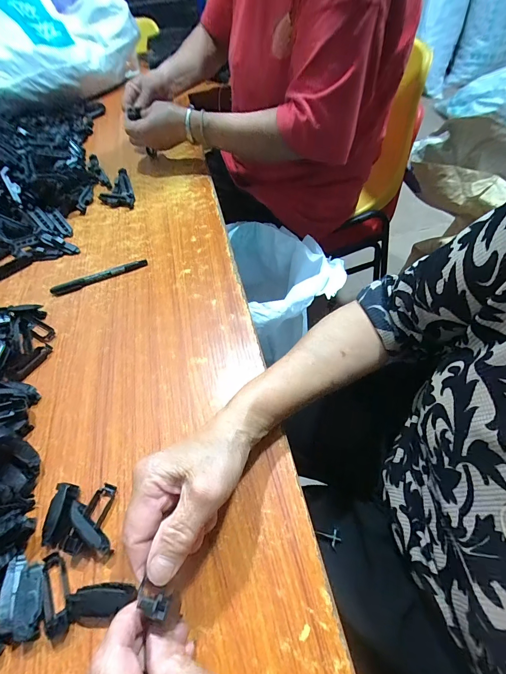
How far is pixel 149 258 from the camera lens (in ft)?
1.636

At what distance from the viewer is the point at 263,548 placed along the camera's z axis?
26.5 cm

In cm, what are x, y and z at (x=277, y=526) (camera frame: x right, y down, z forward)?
(2.0, 15.7, 27.3)

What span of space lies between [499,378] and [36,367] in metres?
0.455

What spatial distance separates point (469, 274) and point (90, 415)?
374 mm

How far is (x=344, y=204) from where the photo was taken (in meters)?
0.796

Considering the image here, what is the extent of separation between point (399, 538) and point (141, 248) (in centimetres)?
49.5

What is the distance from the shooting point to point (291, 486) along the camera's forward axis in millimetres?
290

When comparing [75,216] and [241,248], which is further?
[241,248]

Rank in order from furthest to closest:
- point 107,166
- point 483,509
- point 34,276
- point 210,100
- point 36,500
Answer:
1. point 210,100
2. point 107,166
3. point 34,276
4. point 36,500
5. point 483,509

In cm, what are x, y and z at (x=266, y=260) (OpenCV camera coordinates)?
(3.1, -17.8, 75.8)

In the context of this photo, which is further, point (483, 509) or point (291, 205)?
point (291, 205)

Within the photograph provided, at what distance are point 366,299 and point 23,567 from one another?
38.3 cm

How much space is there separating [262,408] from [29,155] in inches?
25.22

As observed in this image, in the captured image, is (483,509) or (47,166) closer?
(483,509)

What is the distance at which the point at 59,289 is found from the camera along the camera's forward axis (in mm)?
467

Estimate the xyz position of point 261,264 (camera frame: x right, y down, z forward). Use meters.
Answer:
(0.021, -0.170, 0.772)

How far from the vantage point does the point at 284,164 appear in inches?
24.43

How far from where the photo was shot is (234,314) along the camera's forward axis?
41.6 cm

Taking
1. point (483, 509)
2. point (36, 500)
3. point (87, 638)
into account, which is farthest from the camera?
point (36, 500)

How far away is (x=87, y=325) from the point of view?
43.2 cm

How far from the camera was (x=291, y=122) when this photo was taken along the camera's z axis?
0.562 metres

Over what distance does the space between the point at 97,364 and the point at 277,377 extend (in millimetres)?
226
